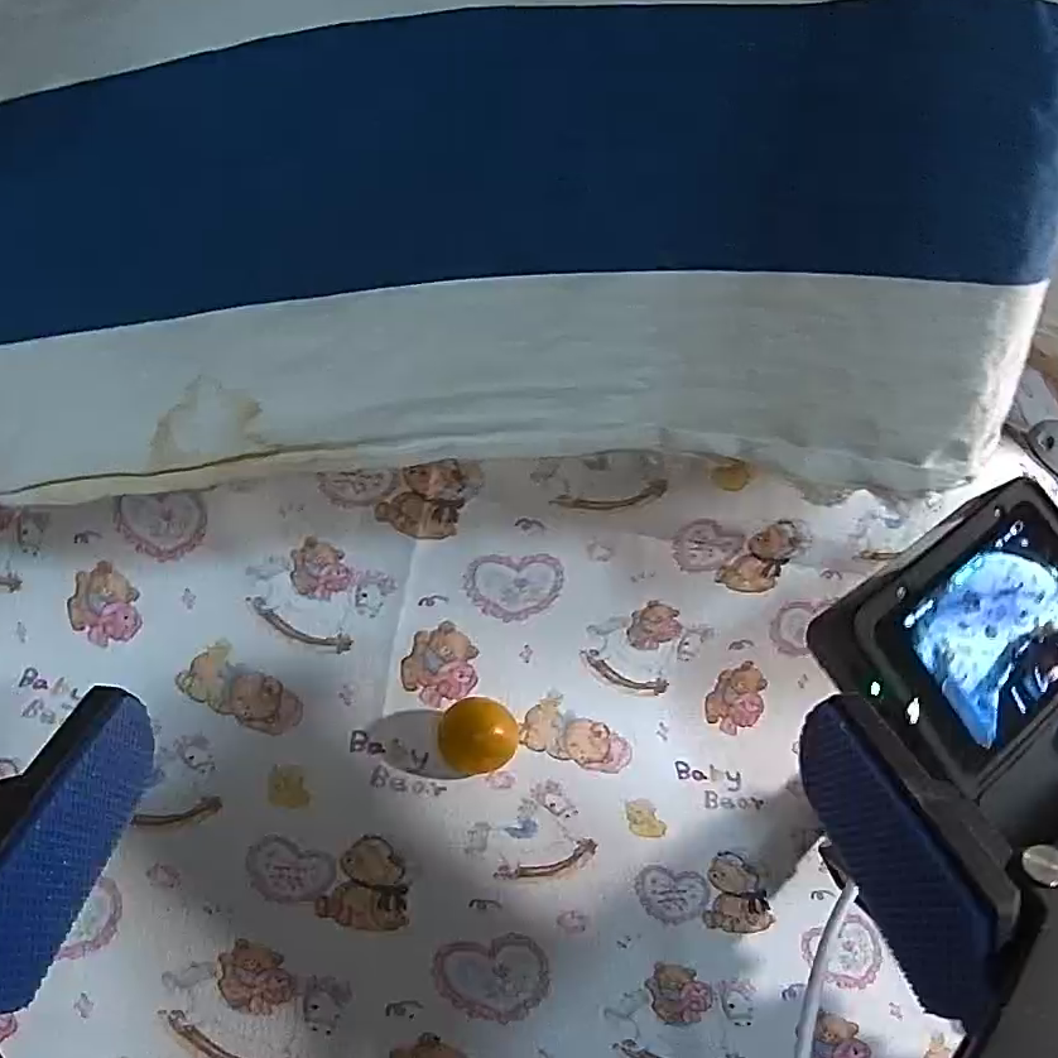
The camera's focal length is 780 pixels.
Operator: Determine whether the little orange ball at pixel (477, 730) is narrower than 7 cm. Answer yes or no.
Robot: yes
Operator: If I'm looking through this camera, how far away is the little orange ball at pixel (477, 730)? Answer in a sentence.
Robot: It's 26.6 cm away.
